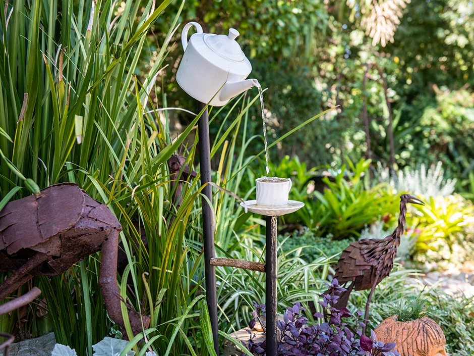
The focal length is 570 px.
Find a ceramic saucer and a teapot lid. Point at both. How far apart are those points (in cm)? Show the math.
Ceramic saucer: pixel (272, 209), depth ≈ 123.1 cm
Teapot lid: pixel (225, 45), depth ≈ 128.9 cm
Gap in the image plane ≈ 38.3 cm
Depth gap = 128.9 − 123.1 = 5.8 cm
Straight-line distance = √(gap in the image plane² + depth gap²) = √(38.3² + 5.8²) = 38.7 cm
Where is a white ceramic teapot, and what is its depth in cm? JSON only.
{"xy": [213, 66], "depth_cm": 127.0}
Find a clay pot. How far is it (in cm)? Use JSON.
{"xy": [413, 336], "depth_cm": 161.2}
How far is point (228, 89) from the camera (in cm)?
130.9
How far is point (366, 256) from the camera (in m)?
1.704
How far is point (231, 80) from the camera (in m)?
1.303
